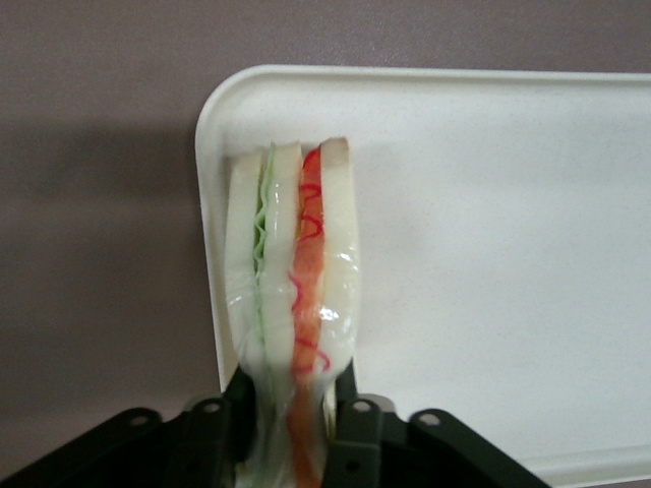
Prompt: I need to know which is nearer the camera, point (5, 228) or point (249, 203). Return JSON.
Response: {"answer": "point (249, 203)"}

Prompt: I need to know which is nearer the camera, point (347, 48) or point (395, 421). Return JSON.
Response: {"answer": "point (395, 421)"}

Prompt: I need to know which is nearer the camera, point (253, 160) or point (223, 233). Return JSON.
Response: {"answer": "point (253, 160)"}

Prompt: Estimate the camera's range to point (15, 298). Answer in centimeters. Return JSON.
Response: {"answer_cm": 19.2}

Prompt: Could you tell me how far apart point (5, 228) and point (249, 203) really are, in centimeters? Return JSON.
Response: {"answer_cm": 12.8}

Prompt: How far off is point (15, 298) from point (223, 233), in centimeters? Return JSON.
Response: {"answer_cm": 10.7}

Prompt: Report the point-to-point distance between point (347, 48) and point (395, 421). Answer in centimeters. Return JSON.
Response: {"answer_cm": 15.3}

